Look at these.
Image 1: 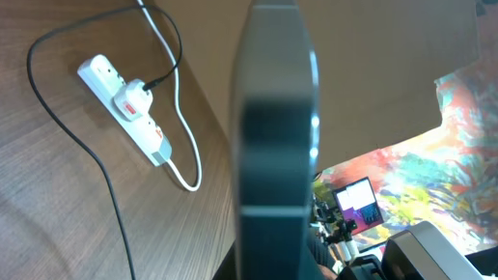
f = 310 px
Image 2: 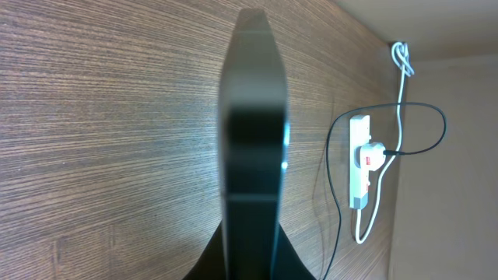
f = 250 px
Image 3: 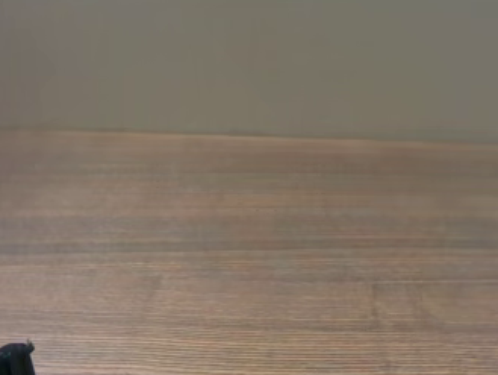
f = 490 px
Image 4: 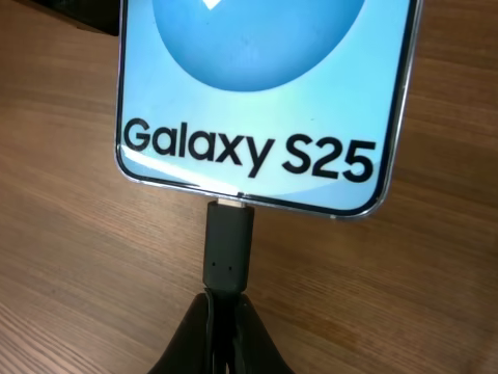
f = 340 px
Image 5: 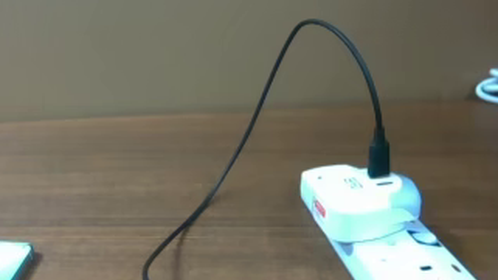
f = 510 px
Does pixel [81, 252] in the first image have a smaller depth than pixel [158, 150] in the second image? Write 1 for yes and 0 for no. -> 0
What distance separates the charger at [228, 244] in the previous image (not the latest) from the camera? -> 9.0 cm
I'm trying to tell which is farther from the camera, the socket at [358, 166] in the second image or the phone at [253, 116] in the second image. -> The socket
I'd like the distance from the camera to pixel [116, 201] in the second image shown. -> 20.2 cm
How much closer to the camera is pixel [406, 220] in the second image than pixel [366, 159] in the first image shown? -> 177.8 cm
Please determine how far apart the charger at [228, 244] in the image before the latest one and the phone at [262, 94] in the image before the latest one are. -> 3.9 cm
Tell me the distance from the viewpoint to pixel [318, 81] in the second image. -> 41.0 cm
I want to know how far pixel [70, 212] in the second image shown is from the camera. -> 18.0 cm
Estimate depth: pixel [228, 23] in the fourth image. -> 7.7 cm
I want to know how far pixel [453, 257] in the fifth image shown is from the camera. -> 36.9 cm
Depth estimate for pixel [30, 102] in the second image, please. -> 15.9 cm
